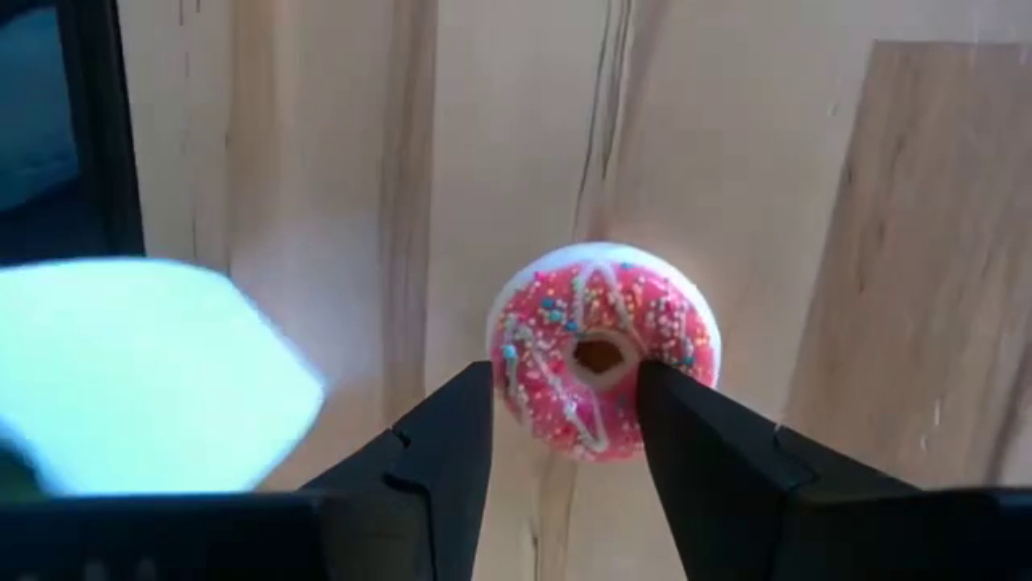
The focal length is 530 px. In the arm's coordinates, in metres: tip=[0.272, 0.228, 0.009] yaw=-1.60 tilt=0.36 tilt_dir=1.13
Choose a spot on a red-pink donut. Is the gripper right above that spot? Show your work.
Red-pink donut: at (600, 309)
Where the gripper would land: (577, 382)
Offset right in the picture ≈ 0.005 m
Offset up in the picture ≈ 0.017 m
Picture right, in the arm's axes = (cos(yaw), sin(yaw)) = (cos(-1.60), sin(-1.60)) = (-0.029, -1.000)
Picture up, in the arm's axes = (-sin(yaw), cos(yaw)) = (1.000, -0.029)
Move = offset right × picture right + offset up × picture up = 0.005 × (-0.029, -1.000) + 0.017 × (1.000, -0.029) = (0.017, -0.005) m
New position = tip + move = (0.272, 0.228) + (0.017, -0.005) = (0.289, 0.223) m
Distance to move = √(0.017² + (-0.005)²) = 0.018 m
Lined up (within 0.02 m)? 0.018 < 0.02, so yes
